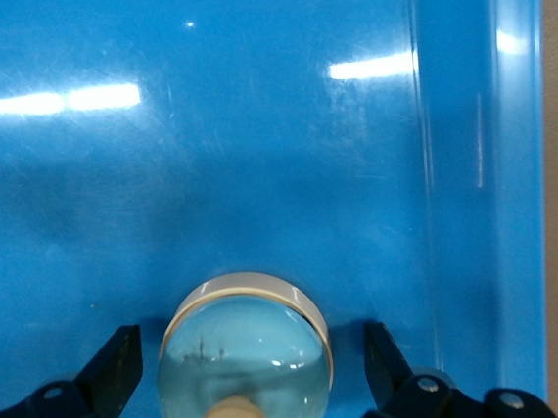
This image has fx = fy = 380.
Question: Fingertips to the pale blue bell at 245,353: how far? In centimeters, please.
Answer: I estimate 4.8 centimetres.

